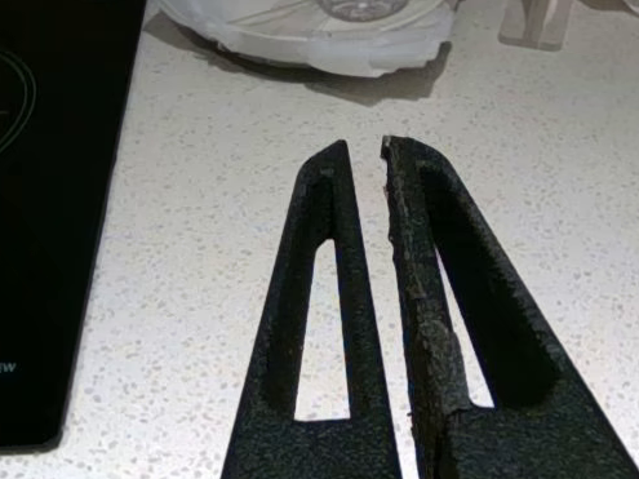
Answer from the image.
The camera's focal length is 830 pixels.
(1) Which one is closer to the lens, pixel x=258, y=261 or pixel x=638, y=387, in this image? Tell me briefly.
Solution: From the camera's viewpoint, the closer of pixel x=258, y=261 and pixel x=638, y=387 is pixel x=638, y=387.
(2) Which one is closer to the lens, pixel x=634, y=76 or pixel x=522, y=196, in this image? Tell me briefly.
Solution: From the camera's viewpoint, the closer of pixel x=634, y=76 and pixel x=522, y=196 is pixel x=522, y=196.
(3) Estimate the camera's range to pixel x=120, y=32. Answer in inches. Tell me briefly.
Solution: Pixel x=120, y=32 sits 23.5 in from the camera.
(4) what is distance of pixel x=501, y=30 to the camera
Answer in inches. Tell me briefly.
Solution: The distance between the lens and pixel x=501, y=30 is 23.4 in.
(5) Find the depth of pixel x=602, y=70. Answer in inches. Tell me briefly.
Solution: The estimated depth of pixel x=602, y=70 from the camera is 21.8 in.
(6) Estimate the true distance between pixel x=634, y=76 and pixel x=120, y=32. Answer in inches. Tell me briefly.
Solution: The distance of pixel x=634, y=76 from pixel x=120, y=32 is about 14.2 in.
